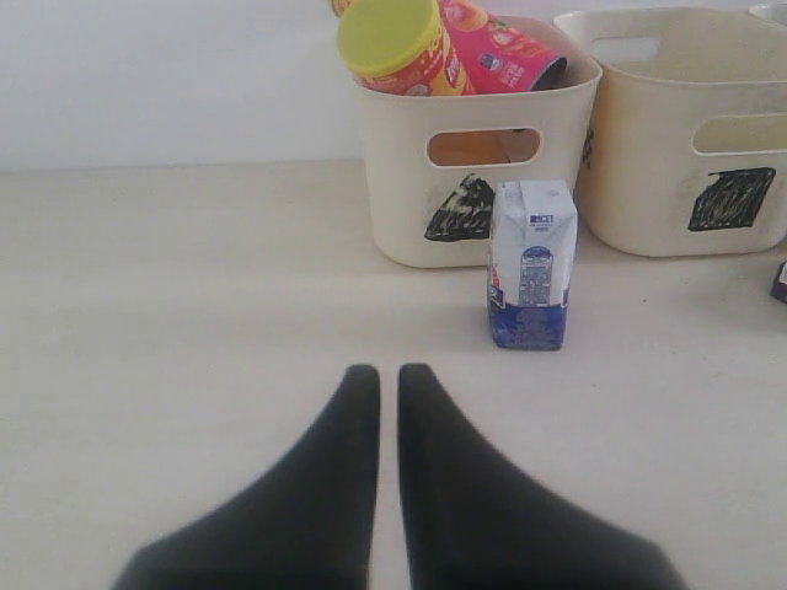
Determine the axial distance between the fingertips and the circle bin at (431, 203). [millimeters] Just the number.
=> 333
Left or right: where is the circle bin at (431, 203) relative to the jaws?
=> right
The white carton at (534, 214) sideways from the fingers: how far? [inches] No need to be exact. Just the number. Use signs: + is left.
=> -3
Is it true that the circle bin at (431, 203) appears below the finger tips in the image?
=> no
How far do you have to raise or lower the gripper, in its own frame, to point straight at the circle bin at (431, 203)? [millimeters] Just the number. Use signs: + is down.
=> 40
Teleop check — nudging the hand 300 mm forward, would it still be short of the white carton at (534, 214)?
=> no
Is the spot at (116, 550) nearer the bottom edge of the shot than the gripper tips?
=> yes
